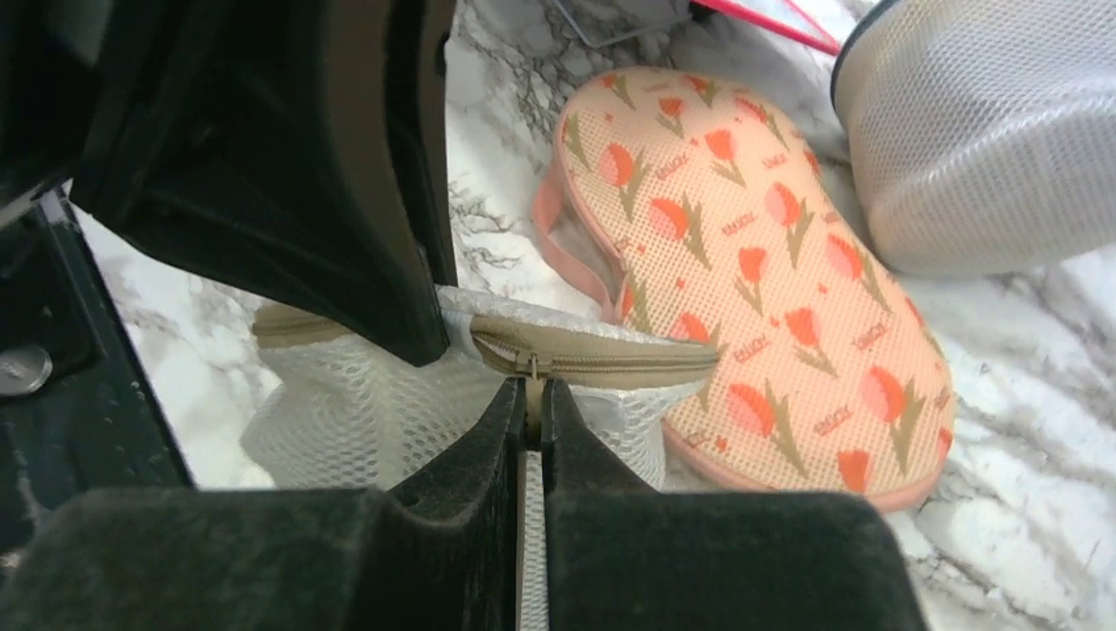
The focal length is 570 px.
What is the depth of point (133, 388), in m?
0.314
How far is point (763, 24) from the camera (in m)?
0.340
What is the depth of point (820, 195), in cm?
35.0
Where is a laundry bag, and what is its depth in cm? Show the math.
Position in the image: (727, 263)
Endpoints: (596, 79), (879, 508)
Size in the image = √((879 - 596)² + (508 - 79)²) = 514 px
True size ≈ 29.4 cm
Distance = focal length · true size / size in the image = 570 · 29.4 / 514 = 32.6 cm
